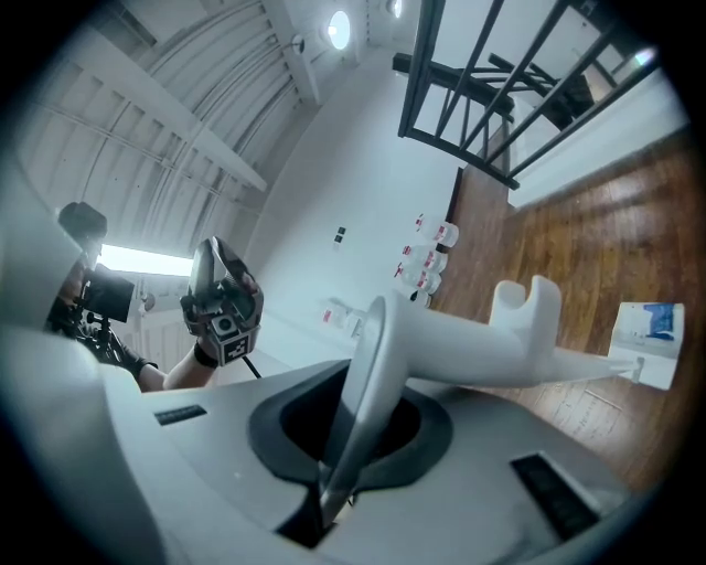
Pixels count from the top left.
Depth estimate for the surface at 436,228, please.
[A] 6 ft
[B] 13 ft
A

Depth estimate for the surface at 382,193, please.
[A] 28 ft
[B] 11 ft
[C] 7 ft
[D] 18 ft
C

Depth estimate for the surface at 222,219, please.
[A] 13 ft
[B] 6 ft
[C] 9 ft
B

Depth estimate for the surface at 299,168, please.
[A] 7 ft
[B] 13 ft
A

Depth estimate for the surface at 453,141, please.
[A] 4 ft
[B] 12 ft
[C] 7 ft
C

Depth estimate for the surface at 441,247, please.
[A] 7 ft
[B] 3 ft
A

depth of the surface at 466,203
[A] 3 ft
[B] 6 ft
B

Determine the distance from the surface at 441,247 to the surface at 299,168.
[A] 4 ft
[B] 2 ft
[C] 17 ft
[D] 8 ft
D

